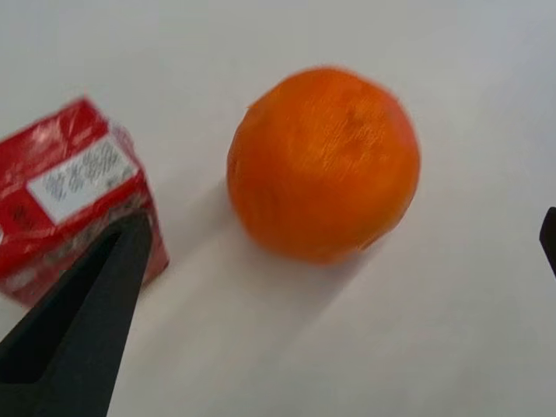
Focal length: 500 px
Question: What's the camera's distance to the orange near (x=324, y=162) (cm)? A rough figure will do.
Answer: Approx. 17 centimeters.

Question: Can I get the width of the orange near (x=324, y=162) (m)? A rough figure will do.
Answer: Approx. 0.08 meters.

